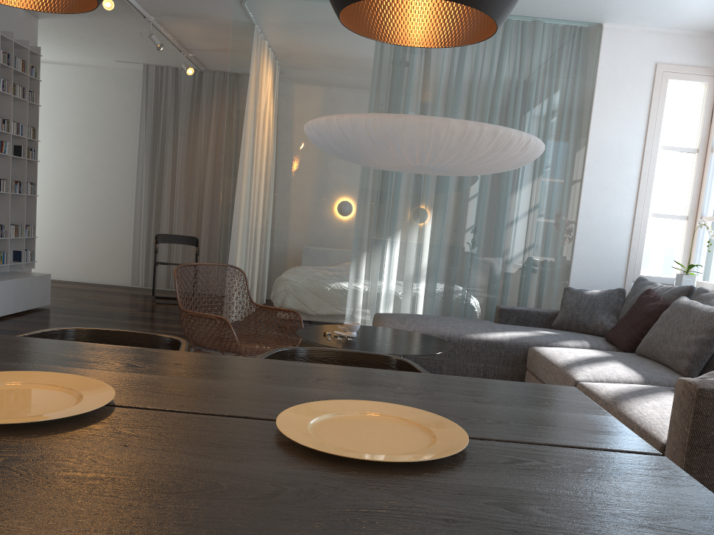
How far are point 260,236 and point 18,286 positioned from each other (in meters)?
2.34

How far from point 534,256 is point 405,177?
4.02 ft

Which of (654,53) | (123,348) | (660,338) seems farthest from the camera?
(654,53)

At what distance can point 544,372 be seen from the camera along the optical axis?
370cm

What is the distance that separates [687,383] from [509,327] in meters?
2.55

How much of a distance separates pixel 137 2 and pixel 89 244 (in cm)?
384

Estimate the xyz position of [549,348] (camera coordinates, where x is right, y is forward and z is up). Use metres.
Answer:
(1.20, 4.01, -0.50)

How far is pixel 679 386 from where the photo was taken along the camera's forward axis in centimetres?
218

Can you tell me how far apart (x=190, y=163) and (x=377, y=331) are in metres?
5.23

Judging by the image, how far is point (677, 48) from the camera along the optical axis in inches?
203

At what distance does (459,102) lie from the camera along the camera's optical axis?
521 centimetres

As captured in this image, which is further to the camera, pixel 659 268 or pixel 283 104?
pixel 659 268

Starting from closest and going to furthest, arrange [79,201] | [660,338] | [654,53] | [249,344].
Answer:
[660,338]
[249,344]
[654,53]
[79,201]

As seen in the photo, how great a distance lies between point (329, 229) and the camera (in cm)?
529

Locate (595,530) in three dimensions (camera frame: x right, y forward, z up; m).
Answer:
(0.32, 0.86, -0.36)

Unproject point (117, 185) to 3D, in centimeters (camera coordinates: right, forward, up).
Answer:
(-311, 859, 106)

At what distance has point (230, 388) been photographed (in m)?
1.43

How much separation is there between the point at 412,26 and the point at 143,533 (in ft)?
3.38

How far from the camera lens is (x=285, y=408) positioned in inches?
51.8

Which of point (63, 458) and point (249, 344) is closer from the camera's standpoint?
point (63, 458)

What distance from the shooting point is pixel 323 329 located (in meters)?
3.64

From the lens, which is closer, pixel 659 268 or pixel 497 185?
pixel 497 185

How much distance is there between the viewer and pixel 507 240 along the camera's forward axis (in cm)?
527
